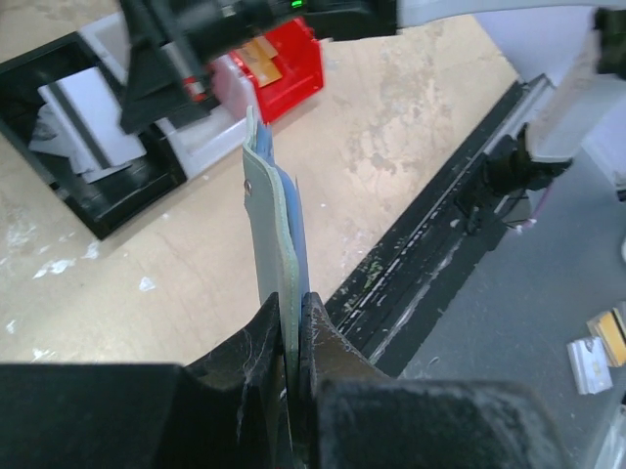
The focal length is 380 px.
Estimate the depth separation of point column 454, row 18 relative to point column 408, row 288. Reply in plain English. Relative to the camera, point column 454, row 18 is deeper than point column 408, row 288 by 0.152 meters.
Find the real distance, not the image one, between point column 37, row 234 and point column 219, row 271. Reply in plain English. The distance separating point column 37, row 234 and point column 219, row 271 is roughly 0.200 meters.
From where this photo was taken, how far away is point column 219, row 271? Reply in plain English. The distance from the camera to point column 219, row 271 is 0.477 meters.
Estimate, in the real 3D scene, the distance from point column 296, row 305 to point column 408, row 288. Reply in plain English. The segment joining point column 296, row 305 and point column 408, row 288 has a length of 0.481 meters.
For this image, determine the depth of point column 37, row 234. Reply in plain English. The camera is separated from point column 37, row 234 by 0.412 meters.
how far between point column 47, row 223 and point column 454, row 18
Reply in plain English. As the crow flies, point column 47, row 223 to point column 454, row 18 is 0.757 meters.
